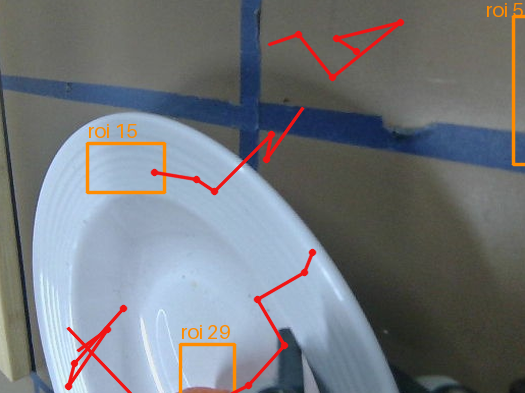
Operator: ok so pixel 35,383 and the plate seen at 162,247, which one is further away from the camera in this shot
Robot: Pixel 35,383
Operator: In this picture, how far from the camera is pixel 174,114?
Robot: 199 millimeters
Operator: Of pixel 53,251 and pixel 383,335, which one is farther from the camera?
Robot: Pixel 53,251
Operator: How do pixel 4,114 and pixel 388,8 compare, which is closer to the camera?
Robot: Pixel 388,8
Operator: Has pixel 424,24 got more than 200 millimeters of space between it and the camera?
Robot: Nope
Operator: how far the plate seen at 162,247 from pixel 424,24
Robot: 128 millimeters
